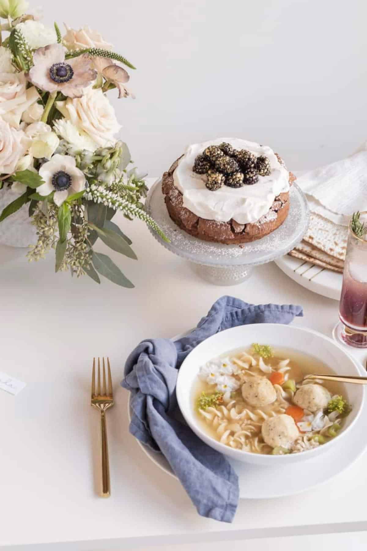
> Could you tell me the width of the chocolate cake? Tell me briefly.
19 cm or so.
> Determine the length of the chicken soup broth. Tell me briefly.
Roughly 21 cm at its longest.
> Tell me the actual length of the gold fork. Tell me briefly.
close to 19 cm
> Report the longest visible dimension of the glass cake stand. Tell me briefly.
About 23 cm, I think.
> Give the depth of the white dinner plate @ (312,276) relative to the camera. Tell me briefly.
158 cm, roughly.
